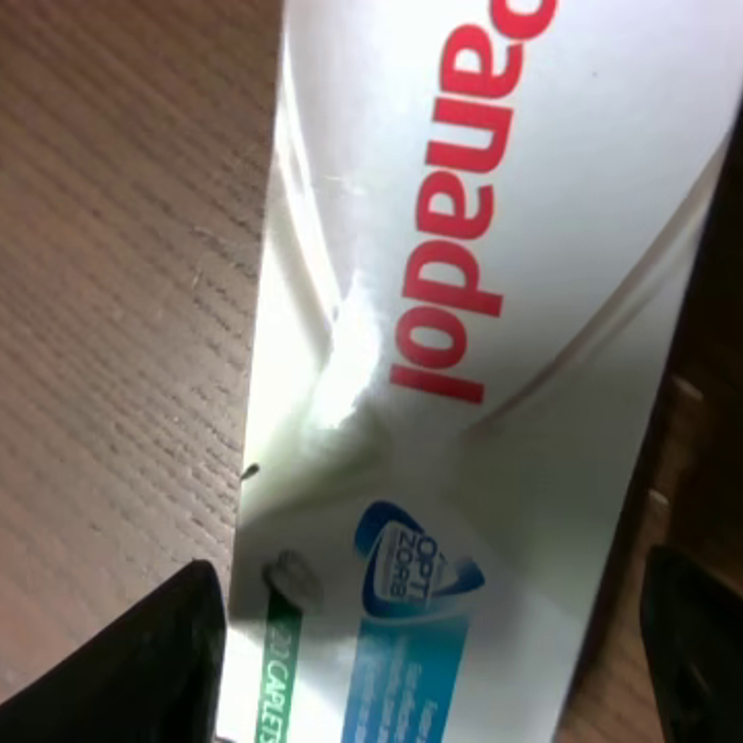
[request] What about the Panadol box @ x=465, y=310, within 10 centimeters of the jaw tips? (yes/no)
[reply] yes
